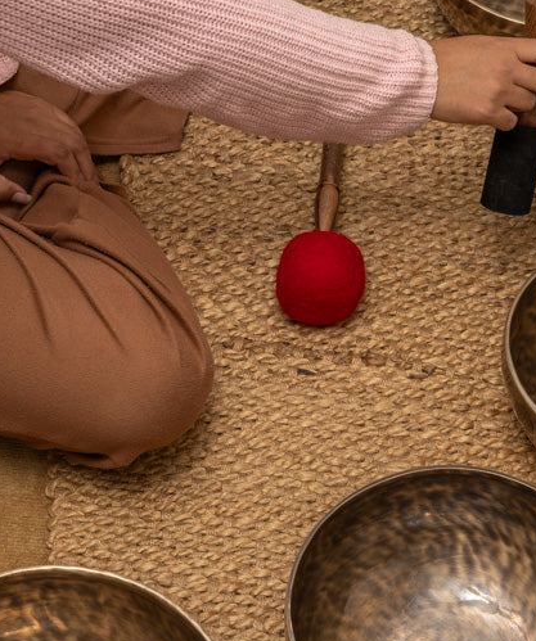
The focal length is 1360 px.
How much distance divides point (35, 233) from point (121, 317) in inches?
5.5

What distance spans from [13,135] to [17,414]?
31 centimetres

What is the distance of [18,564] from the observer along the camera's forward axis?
1.24m

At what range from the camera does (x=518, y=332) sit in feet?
4.33

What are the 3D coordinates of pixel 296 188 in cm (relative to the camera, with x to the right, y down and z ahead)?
(3, -15, 152)

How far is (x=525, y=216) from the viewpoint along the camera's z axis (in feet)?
4.92

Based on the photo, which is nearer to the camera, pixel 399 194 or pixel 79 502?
pixel 79 502

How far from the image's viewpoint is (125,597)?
3.74 ft

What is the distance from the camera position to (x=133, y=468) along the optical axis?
1304 millimetres

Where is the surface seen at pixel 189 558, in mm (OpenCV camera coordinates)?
(-72, 218, 1240)

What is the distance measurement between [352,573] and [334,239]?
0.35 m

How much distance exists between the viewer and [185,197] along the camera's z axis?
151 cm

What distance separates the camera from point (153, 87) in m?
1.18

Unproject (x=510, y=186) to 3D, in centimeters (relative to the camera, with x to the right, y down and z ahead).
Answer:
(24, -13, 133)

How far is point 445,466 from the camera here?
3.95ft

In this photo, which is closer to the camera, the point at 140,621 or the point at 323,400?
the point at 140,621

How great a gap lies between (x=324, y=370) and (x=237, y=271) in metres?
0.16

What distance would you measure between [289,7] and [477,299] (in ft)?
1.35

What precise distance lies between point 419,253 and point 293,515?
1.15 feet

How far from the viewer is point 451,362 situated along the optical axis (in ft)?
4.53
